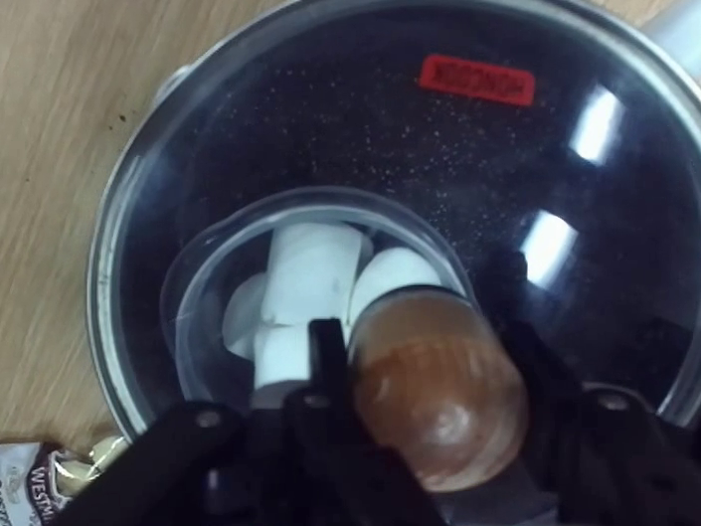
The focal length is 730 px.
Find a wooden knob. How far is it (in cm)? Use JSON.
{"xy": [438, 389], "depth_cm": 14.0}
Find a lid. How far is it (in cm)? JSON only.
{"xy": [447, 90], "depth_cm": 18.3}
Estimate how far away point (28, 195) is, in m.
0.28
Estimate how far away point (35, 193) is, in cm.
27.6
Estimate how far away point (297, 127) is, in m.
0.19
